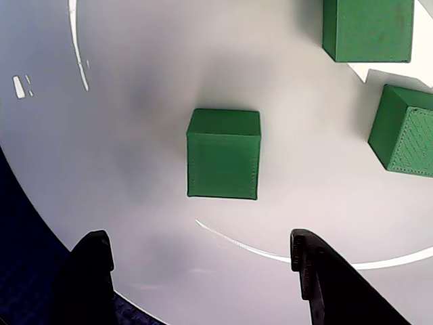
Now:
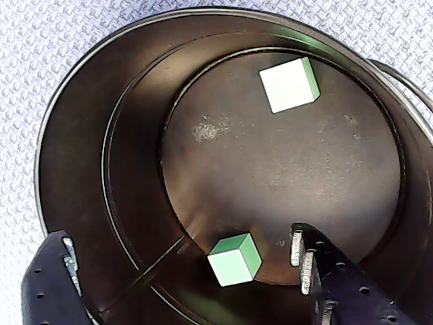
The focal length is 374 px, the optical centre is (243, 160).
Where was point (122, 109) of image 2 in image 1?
out of view
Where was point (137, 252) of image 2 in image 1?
out of view
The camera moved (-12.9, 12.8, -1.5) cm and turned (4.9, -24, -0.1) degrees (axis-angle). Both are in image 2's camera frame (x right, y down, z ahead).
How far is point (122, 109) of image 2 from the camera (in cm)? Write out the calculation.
Same point in image 1: out of view, so can't triangulate
Estimated depth ≈ 21.4 cm
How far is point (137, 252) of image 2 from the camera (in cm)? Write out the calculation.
Same point in image 1: out of view, so can't triangulate
Estimated depth ≈ 23.7 cm
